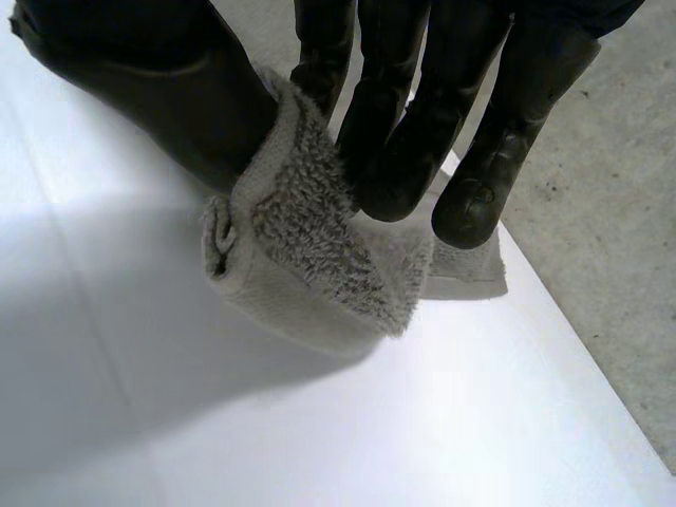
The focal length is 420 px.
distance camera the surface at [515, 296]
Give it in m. 0.46 m
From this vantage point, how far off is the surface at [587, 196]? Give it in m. 0.51 m
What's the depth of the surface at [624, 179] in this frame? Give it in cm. 49 cm
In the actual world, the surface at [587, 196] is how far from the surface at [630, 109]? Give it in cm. 11 cm
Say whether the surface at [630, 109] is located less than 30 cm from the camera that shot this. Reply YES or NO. NO
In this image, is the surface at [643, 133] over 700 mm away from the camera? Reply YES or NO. NO
